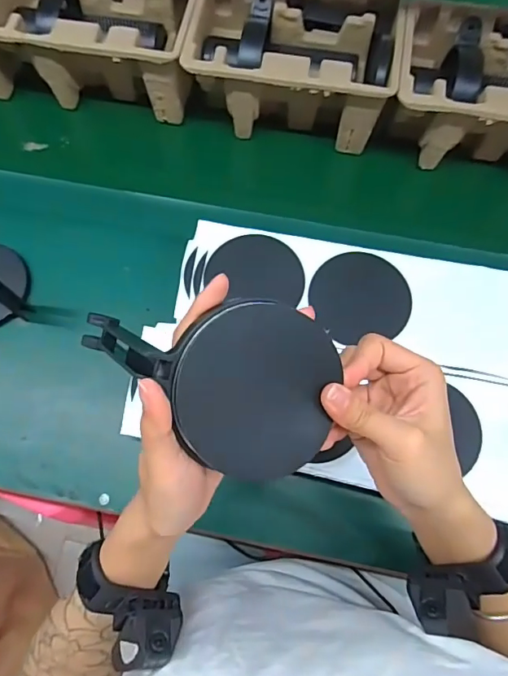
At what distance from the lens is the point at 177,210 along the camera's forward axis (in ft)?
1.758

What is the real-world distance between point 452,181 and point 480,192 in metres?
0.041

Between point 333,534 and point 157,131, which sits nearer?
point 333,534

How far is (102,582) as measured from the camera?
30.3cm

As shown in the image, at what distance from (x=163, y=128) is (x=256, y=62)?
21.0cm

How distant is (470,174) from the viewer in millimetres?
613

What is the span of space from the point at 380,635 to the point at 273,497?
0.220 meters

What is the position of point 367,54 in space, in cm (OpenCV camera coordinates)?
(12.9, -32.5, 54.4)

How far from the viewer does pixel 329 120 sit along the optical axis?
572 mm

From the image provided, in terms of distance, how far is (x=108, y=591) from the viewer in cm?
30.3

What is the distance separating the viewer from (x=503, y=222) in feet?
2.119

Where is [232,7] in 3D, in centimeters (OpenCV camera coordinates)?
(-2.5, -38.3, 54.6)

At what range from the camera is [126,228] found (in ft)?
1.734

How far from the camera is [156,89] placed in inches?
21.51

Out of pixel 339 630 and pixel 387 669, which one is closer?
pixel 387 669

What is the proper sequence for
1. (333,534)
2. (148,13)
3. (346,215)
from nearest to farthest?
1. (333,534)
2. (148,13)
3. (346,215)

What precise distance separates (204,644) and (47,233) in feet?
1.400

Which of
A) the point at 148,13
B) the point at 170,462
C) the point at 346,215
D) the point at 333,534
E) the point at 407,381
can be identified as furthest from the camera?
the point at 346,215

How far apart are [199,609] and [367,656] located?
0.133 meters

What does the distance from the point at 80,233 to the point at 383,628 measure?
0.462m

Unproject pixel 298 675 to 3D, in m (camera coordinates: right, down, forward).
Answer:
(0.025, 0.195, 0.271)

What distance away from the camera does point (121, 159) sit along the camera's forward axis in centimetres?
68.4

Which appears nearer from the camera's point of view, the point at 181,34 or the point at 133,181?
the point at 181,34
